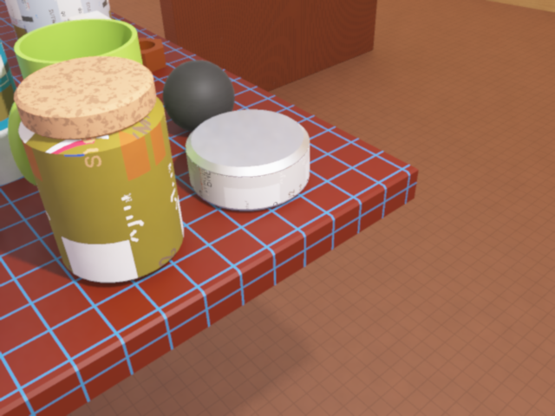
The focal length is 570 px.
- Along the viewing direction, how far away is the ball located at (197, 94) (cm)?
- 42.5 cm
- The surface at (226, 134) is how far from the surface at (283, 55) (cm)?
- 165.9 cm
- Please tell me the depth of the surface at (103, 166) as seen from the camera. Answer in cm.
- 27.7 cm
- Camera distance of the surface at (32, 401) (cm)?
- 27.4 cm
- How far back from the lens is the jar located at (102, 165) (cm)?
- 27.6 cm
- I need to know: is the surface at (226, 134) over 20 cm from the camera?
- Yes
